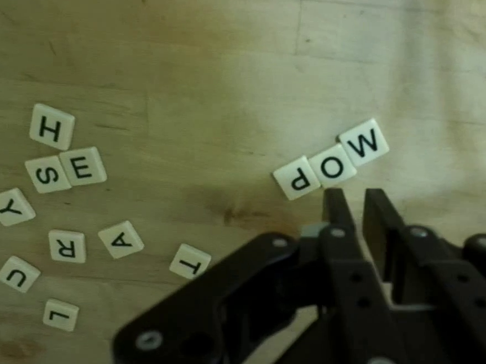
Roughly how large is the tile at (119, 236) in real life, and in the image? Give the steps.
Physical size ≈ 1.9 cm
Edges: (115, 224), (127, 255)
Size in pixels = √((127 − 115)² + (255 − 224)²) = 33 px
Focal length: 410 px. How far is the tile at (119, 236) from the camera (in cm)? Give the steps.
Distance = focal length × physical size / size in pixels = 410 × 1.9 / 33 = 23.6 cm
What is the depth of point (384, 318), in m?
0.083
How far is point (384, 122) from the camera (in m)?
0.195
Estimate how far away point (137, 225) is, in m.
0.224
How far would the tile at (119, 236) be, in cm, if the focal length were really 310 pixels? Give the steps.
Distance = focal length × physical size / size in pixels = 310 × 1.9 / 33 = 17.8 cm
